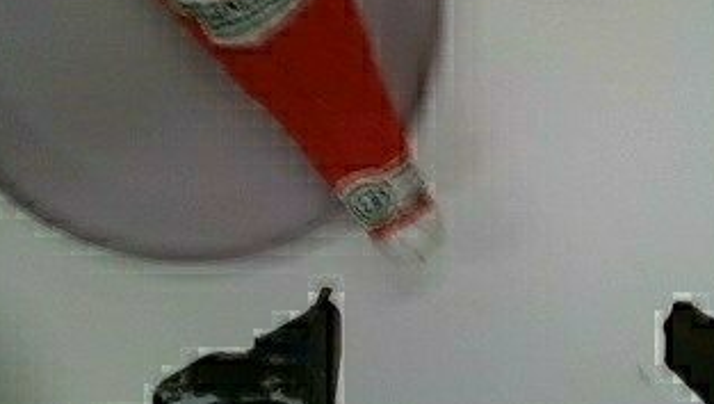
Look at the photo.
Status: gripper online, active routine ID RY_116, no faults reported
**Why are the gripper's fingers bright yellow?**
They're black, not yellow.

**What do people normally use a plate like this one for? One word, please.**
Serving

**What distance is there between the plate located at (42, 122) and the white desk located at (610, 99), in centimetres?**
25.5 centimeters

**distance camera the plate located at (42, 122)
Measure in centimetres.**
31.8 centimeters

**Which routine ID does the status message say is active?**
RY_116

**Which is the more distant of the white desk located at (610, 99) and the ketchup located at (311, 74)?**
The white desk

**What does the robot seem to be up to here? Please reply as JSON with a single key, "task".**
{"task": "picking up or placing a ketchup bottle at a plate"}

